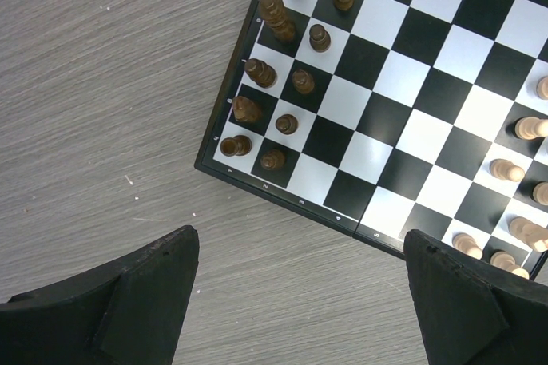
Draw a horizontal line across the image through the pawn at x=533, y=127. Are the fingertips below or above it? In the image, the fingertips are below the pawn at x=533, y=127.
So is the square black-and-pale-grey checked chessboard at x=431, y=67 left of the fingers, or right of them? Right.
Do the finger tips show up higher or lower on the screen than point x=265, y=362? In the image, the finger tips appear higher than point x=265, y=362.
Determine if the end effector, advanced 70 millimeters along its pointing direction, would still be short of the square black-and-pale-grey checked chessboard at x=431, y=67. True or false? true
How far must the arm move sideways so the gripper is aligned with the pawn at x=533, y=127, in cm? About 15.5 centimeters to the right, I think.
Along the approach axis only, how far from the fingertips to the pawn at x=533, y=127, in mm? 99 millimeters from the fingertips.
